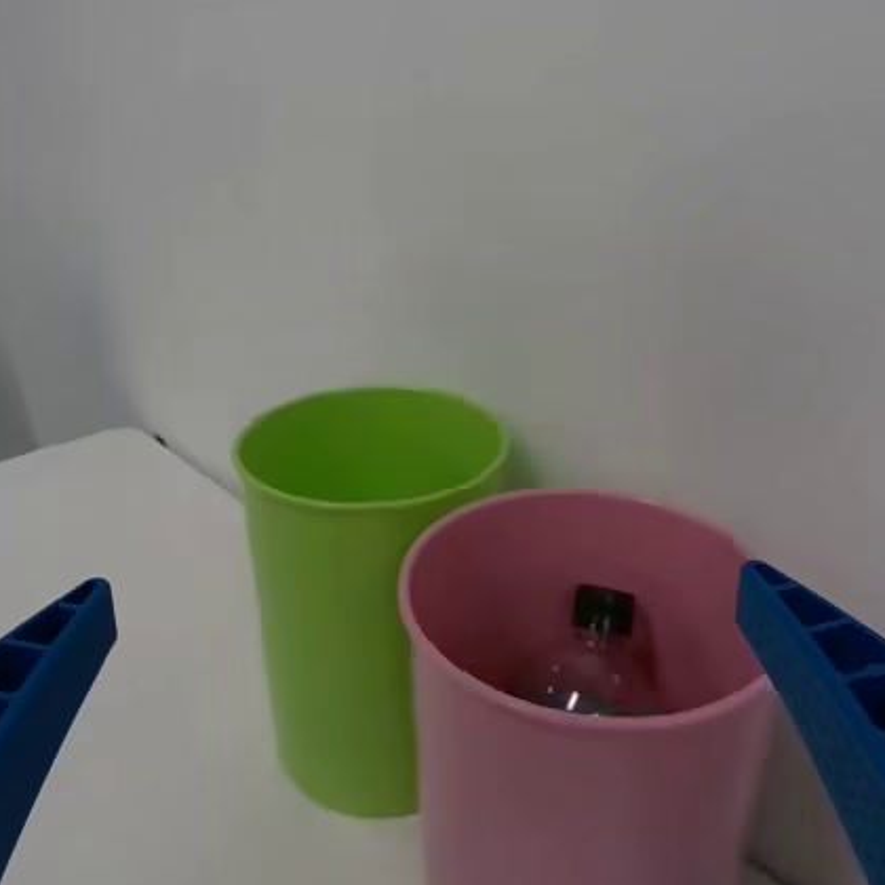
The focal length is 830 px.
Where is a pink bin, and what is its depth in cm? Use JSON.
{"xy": [578, 818], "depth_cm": 29.9}
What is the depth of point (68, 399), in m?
1.271
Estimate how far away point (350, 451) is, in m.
0.580
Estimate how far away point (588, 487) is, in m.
0.506
